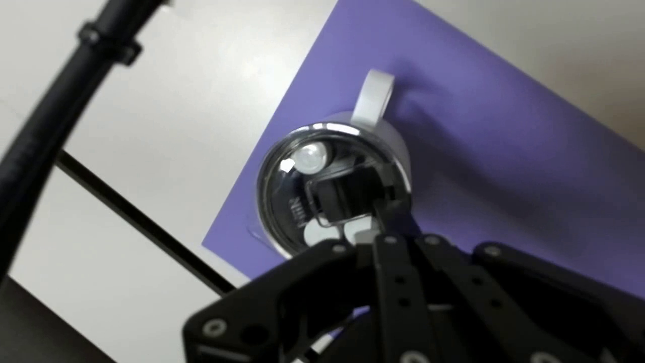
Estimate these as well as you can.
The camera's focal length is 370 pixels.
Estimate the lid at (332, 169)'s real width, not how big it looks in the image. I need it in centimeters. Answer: Maybe 5.6 centimeters.
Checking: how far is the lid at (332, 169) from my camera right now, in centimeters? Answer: 20.2 centimeters.
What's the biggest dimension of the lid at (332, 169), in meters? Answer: 0.081 meters.
